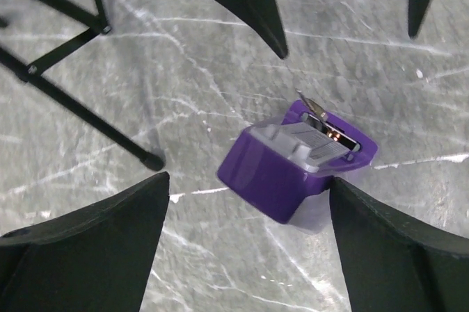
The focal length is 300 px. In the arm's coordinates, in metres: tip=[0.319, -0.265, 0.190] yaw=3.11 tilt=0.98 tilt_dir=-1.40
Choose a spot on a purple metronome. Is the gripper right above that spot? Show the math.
Purple metronome: pixel (289, 153)
Spot straight below the gripper: (248, 182)
Offset right in the image: about 0.020 m
Offset up in the image: about 0.014 m
Image right, in the arm's axes = (cos(yaw), sin(yaw)) = (cos(3.11), sin(3.11)) = (-1.000, 0.032)
Image up, in the arm's axes = (-sin(yaw), cos(yaw)) = (-0.032, -1.000)
Move = offset right * image right + offset up * image up = 0.020 * (-1.000, 0.032) + 0.014 * (-0.032, -1.000) = (-0.020, -0.013) m
Target = tip + move = (0.319, -0.265) + (-0.020, -0.013) = (0.299, -0.278) m
Distance to move = sqrt((-0.020)^2 + (-0.013)^2) = 0.024 m
Lined up (within 0.02 m)? 0.024 >= 0.02, so no
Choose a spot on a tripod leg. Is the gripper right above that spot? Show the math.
Tripod leg: pixel (152, 160)
Spot straight below the gripper: (248, 182)
Offset right in the image: about -0.168 m
Offset up in the image: about 0.014 m
Image right, in the arm's axes = (cos(yaw), sin(yaw)) = (cos(3.11), sin(3.11)) = (-1.000, 0.032)
Image up, in the arm's axes = (-sin(yaw), cos(yaw)) = (-0.032, -1.000)
Move = offset right * image right + offset up * image up = -0.168 * (-1.000, 0.032) + 0.014 * (-0.032, -1.000) = (0.168, -0.019) m
Target = tip + move = (0.319, -0.265) + (0.168, -0.019) = (0.487, -0.284) m
Distance to move = sqrt(0.168^2 + (-0.019)^2) = 0.169 m
Lined up (within 0.02 m)? 0.169 >= 0.02, so no
